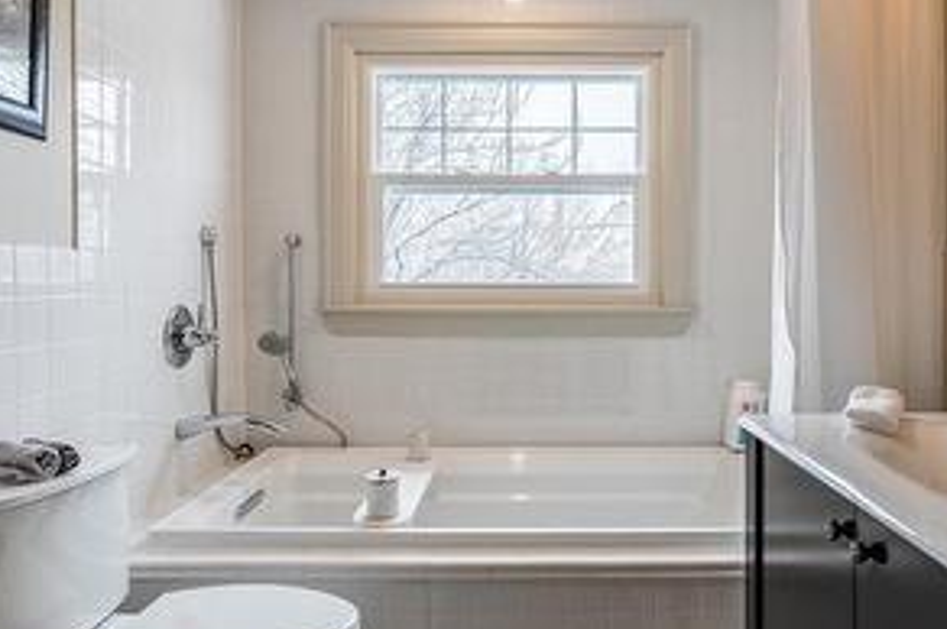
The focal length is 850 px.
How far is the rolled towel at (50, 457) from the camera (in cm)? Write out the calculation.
Opposite edges: (25, 461), (81, 461)
Real size ~ 10.0 cm
Apparent size = 81 - 25 = 56 px
Depth = focal length * real size / apparent size = 850 * 10.0 / 56 = 151.8 cm
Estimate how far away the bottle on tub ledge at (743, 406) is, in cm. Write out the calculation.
Opposite edges: (750, 380), (738, 452)
Real size ~ 25.1 cm
Apparent size = sqrt((750 - 738)**2 + (452 - 380)**2) = 73 px
Depth = focal length * real size / apparent size = 850 * 25.1 / 73 = 292.3 cm
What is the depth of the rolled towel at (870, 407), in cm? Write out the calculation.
Opposite edges: (843, 409), (904, 409)
Real size ~ 10.7 cm
Apparent size = 904 - 843 = 61 px
Depth = focal length * real size / apparent size = 850 * 10.7 / 61 = 149.1 cm
